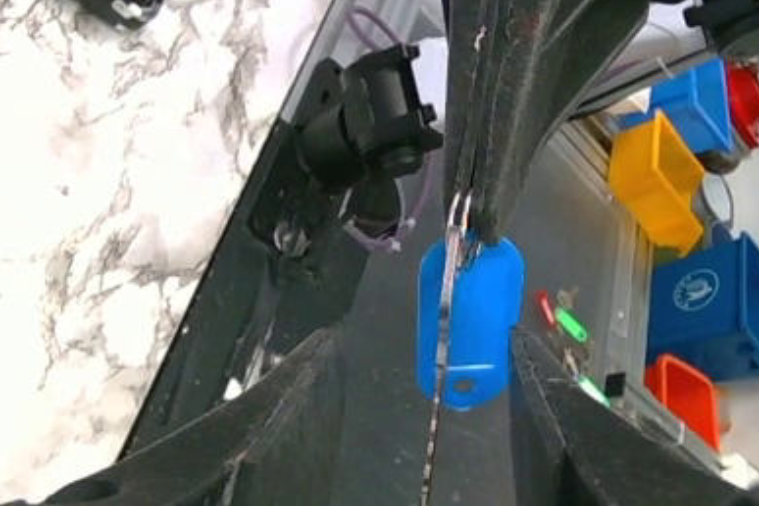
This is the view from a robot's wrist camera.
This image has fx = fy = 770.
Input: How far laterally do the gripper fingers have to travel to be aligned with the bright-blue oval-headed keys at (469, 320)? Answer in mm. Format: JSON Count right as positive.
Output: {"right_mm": 9}
